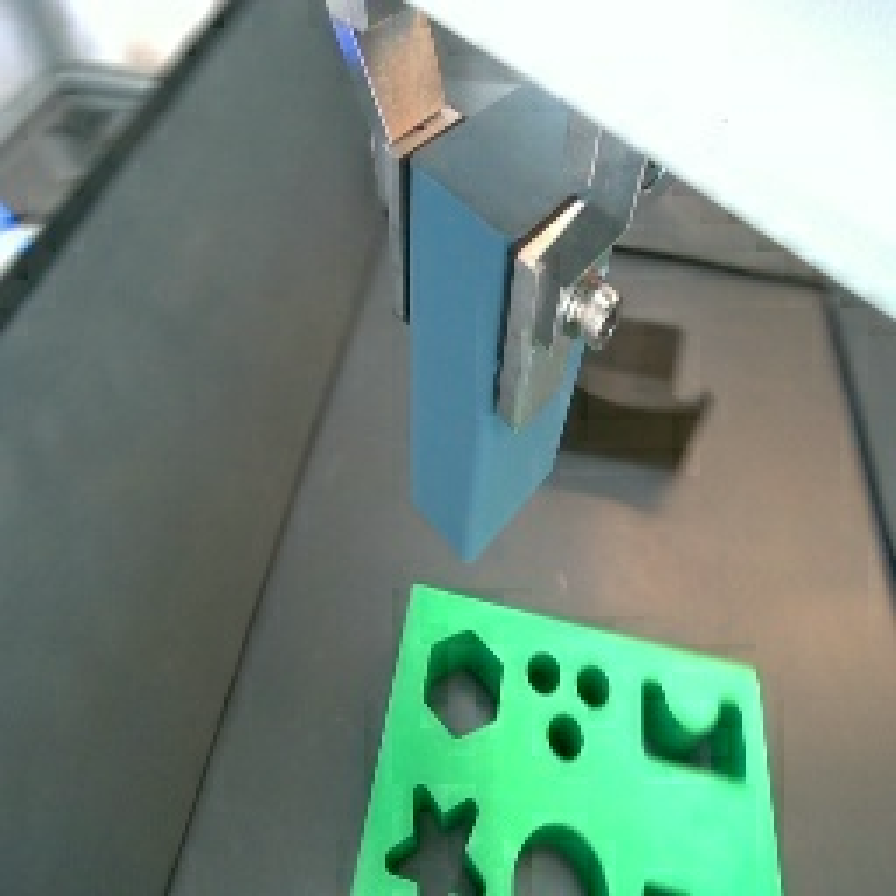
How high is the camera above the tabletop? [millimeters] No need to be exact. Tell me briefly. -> The camera is at 393 mm.
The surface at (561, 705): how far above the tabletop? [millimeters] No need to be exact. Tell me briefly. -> Its height is 50 mm.
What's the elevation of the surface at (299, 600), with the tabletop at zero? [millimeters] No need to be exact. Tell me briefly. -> It's 0 mm up.
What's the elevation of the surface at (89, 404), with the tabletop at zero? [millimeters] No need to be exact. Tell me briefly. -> It's 123 mm up.
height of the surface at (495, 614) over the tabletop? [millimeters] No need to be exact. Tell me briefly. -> It's 50 mm up.
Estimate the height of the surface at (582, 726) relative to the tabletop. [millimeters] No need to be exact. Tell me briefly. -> It's 50 mm up.
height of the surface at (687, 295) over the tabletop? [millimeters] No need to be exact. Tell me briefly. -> Its height is 0 mm.
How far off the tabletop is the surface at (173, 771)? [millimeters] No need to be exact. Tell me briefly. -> It's 20 mm up.
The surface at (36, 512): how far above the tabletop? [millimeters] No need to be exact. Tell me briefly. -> Its height is 119 mm.
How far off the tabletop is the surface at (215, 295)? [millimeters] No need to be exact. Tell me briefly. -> It's 96 mm up.
